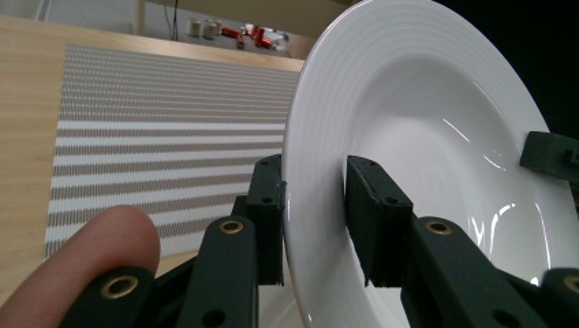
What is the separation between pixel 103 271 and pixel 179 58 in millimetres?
408

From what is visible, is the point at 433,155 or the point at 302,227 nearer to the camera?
the point at 302,227

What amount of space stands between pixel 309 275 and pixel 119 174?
211mm

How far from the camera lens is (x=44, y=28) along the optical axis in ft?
1.16

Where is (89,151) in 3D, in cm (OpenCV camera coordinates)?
(-16.6, -1.1, 24.4)

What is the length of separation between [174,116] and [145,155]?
6.8 centimetres

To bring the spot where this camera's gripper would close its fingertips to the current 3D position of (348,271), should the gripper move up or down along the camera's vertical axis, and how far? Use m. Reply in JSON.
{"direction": "down", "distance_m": 0.028}

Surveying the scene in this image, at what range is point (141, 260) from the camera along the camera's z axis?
68mm

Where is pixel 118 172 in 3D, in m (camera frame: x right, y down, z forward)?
(-0.139, 0.007, 0.239)

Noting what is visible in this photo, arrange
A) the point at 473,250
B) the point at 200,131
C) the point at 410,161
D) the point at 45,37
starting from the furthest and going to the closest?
the point at 45,37 > the point at 200,131 > the point at 410,161 > the point at 473,250

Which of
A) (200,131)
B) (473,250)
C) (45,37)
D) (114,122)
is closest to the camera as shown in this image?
(473,250)

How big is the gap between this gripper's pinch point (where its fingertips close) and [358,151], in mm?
43

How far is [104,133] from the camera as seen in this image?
0.870 ft

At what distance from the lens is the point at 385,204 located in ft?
0.24

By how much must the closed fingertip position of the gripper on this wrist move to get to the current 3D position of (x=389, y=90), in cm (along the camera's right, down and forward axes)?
(4.6, -4.8, 5.0)

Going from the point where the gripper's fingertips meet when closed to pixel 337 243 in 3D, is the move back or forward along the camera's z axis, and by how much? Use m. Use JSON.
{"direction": "back", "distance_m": 0.017}

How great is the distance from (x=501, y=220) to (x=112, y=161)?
0.29 metres

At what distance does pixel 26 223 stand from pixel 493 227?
295 millimetres

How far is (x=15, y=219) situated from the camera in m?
0.19

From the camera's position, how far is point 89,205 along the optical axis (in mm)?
210

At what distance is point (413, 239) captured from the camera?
7.0cm

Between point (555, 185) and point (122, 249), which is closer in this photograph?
point (122, 249)

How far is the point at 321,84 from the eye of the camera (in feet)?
0.34

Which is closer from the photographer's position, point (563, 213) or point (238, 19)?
point (563, 213)

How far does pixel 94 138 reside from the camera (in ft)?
0.84

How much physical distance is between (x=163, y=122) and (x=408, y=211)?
285mm

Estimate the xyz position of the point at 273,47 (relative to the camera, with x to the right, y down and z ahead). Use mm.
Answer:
(-108, -797, 2014)
